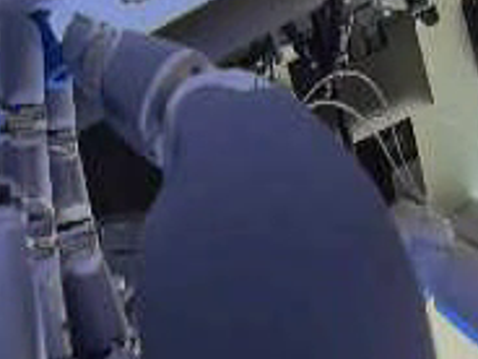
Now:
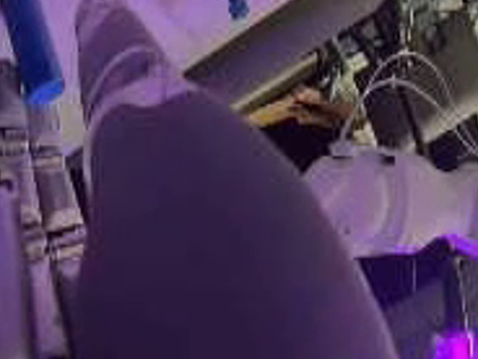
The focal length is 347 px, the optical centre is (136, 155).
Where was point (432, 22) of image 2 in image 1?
[374, 20]
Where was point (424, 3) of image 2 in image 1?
[368, 0]
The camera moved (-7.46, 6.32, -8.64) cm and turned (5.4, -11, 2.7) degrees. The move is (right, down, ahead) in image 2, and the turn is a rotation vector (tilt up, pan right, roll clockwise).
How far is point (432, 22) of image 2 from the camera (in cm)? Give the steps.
Match in image 1: (374, 20)
Lens distortion: too large to triangulate
Depth ≈ 112.6 cm
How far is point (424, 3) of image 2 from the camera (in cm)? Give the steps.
Match in image 1: (368, 0)
Lens distortion: too large to triangulate
Depth ≈ 110.4 cm
